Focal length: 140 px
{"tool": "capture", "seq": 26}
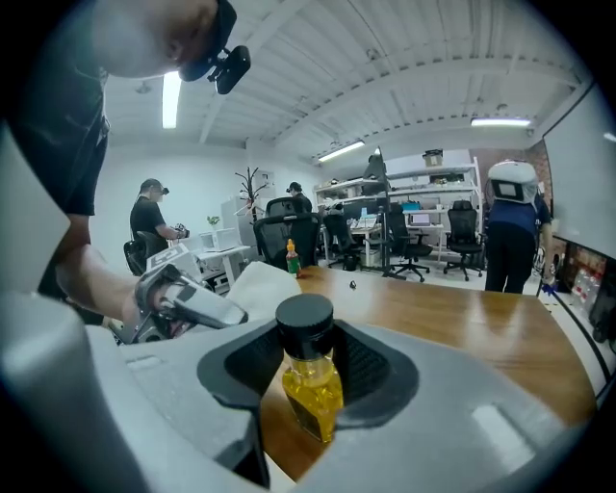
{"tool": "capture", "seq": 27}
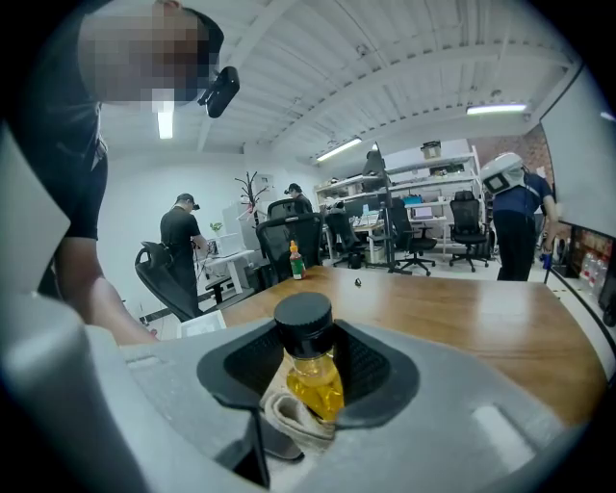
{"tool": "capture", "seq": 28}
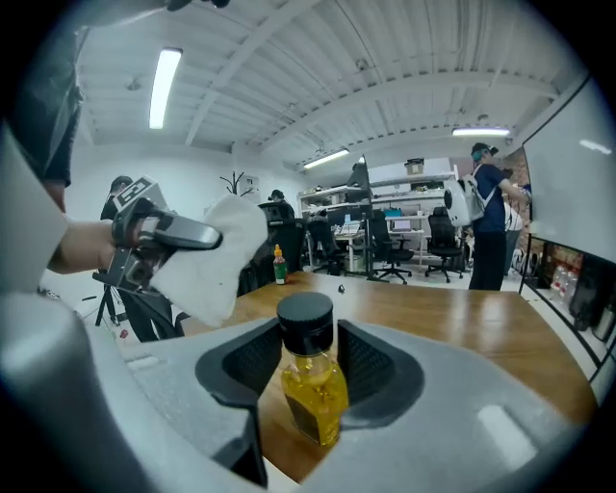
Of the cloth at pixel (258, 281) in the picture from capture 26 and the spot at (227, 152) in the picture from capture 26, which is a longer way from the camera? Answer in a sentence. My answer is the spot at (227, 152) in the picture from capture 26.
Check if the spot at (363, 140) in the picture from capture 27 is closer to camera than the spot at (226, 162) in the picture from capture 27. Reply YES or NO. NO.
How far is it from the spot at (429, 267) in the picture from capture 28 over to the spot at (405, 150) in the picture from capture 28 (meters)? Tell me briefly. approx 2.83 metres
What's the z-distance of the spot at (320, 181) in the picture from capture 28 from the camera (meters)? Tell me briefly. Somewhere near 4.53 metres.
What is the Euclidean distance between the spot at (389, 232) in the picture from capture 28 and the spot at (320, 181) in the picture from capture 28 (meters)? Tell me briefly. ~2.93 metres
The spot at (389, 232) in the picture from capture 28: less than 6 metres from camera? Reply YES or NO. YES.
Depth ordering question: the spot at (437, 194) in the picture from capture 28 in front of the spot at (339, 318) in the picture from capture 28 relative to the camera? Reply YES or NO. NO.
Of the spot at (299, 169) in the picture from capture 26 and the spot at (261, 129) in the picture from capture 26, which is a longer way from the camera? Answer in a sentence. The spot at (299, 169) in the picture from capture 26 is the more distant one.
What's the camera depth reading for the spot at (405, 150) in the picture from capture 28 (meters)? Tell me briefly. 2.82 metres, roughly.
